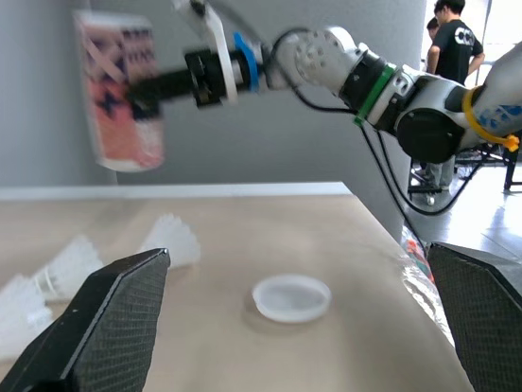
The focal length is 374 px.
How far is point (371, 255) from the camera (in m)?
0.421
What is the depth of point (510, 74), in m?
0.311
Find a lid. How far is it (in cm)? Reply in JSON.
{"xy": [291, 296], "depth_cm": 33.7}
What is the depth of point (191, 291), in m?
0.353
